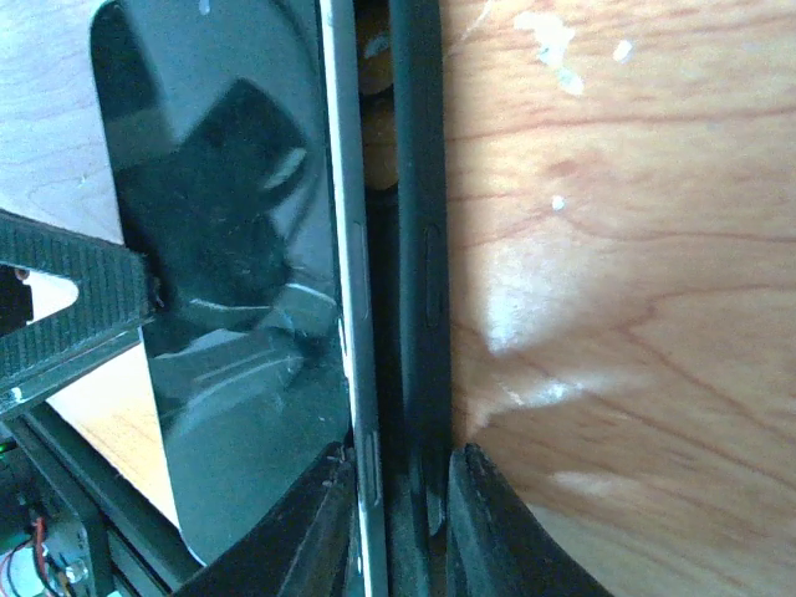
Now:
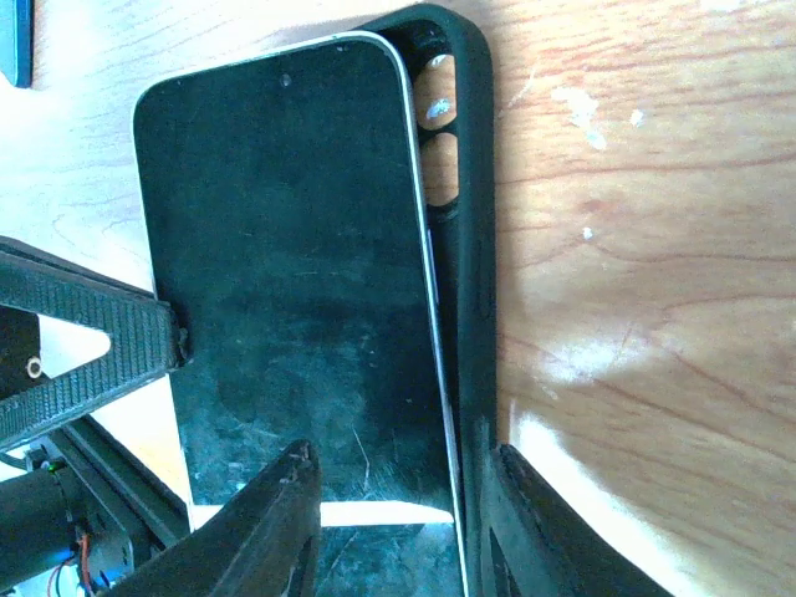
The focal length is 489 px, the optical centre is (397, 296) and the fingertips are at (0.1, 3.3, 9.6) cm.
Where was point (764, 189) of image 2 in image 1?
[786, 147]
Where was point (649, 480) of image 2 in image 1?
[624, 499]
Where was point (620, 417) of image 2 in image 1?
[592, 426]
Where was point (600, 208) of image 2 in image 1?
[573, 171]
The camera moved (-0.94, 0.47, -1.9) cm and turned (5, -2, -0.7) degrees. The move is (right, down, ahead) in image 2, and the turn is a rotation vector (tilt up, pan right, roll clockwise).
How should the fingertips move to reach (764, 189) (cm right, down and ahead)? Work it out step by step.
Same point in image 1: (786, 147)
Lens distortion: small
Without the rotation = (786, 147) rotated by (-5, 2, 0.7) degrees = (807, 194)
Shift in x = 807 - 764 = 43 px
Pixels from centre = 807 - 397 = 410 px
Depth = (focal length * move right - pixels from centre * move ahead) / shift = (489 * (-0.94) - 410 * (-1.9)) / 43 = (-459.66 - (-779)) / 43 = 319.34 / 43 = 7.4 cm
Right of the camera = (x - centre x) * depth / focal length = (764 - 397) * 7.4 / 489 = 5.6 cm
Down from the camera = (y - centre y) * depth / focal length = (189 - 296) * 7.4 / 489 = -1.6 cm
From the fingertips = (right, down, depth) - fingertips = (5.6, -1.6, 7.4) - (0.1, 3.3, 9.6) = (5.5, -4.9, -2.2) cm
Would the fingertips close on that exact spot? no
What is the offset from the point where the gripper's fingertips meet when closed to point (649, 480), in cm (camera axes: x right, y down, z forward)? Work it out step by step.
Same point in image 1: (624, 499)
Lens distortion: small
Without the rotation = (624, 499) rotated by (-5, 2, 0.7) degrees = (652, 558)
Shift in y = 558 - 480 = 78 px
Pixels from centre = 558 - 296 = 262 px
Depth = (focal length * move down - pixels from centre * move ahead) / shift = (489 * 0.47 - 262 * (-1.9)) / 78 = (229.83 - (-497.8)) / 78 = 727.63 / 78 = 9.3 cm
Right of the camera = (x - centre x) * depth / focal length = (649 - 397) * 9.3 / 489 = 4.8 cm
Down from the camera = (y - centre y) * depth / focal length = (480 - 296) * 9.3 / 489 = 3.5 cm
From the fingertips = (right, down, depth) - fingertips = (4.8, 3.5, 9.3) - (0.1, 3.3, 9.6) = (4.7, 0.2, -0.3) cm
Would the fingertips close on that exact spot? maybe
